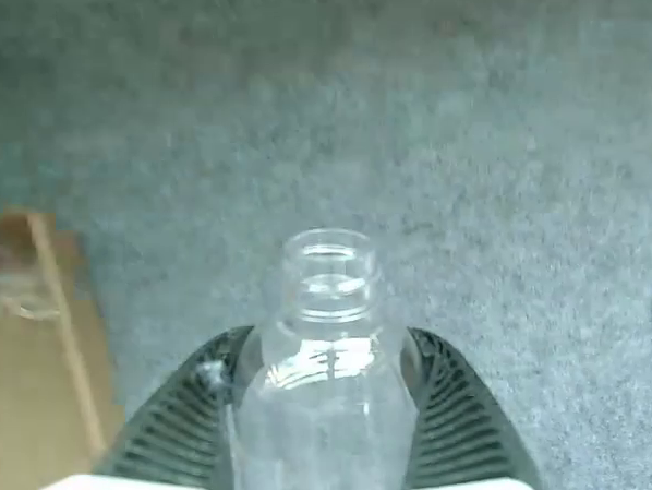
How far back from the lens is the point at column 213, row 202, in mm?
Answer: 289 mm
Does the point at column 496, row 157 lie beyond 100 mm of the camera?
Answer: Yes
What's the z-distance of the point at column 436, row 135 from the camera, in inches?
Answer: 11.6 in
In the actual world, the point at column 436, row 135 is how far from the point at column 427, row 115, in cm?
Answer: 1.4 cm
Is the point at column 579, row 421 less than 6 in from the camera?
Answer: No
